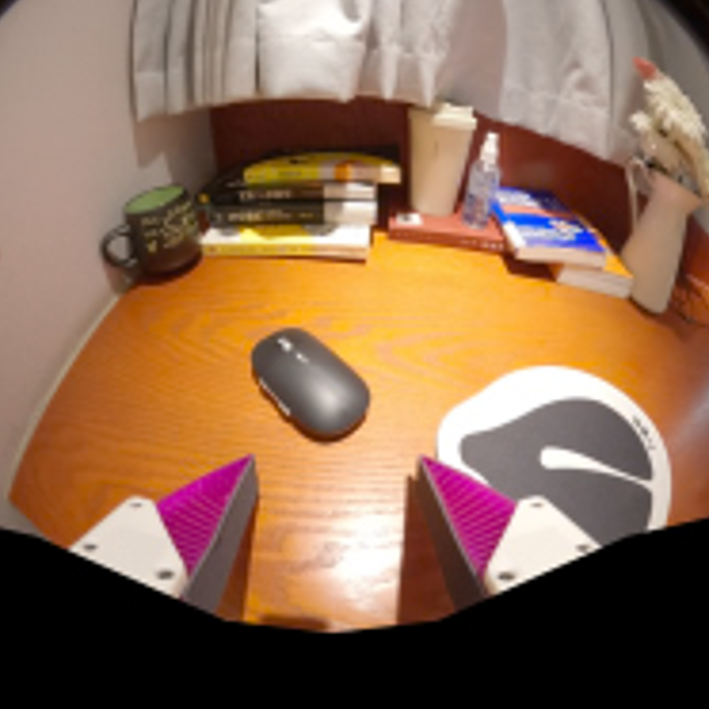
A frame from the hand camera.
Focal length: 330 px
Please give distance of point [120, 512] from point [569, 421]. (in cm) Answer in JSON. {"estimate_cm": 30.9}
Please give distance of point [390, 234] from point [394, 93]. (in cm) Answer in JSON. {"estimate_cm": 18.7}
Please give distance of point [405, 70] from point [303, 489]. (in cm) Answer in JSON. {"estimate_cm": 40.3}
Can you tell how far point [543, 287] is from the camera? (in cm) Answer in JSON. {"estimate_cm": 37.3}
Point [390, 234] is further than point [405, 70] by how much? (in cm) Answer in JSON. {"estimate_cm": 16.4}
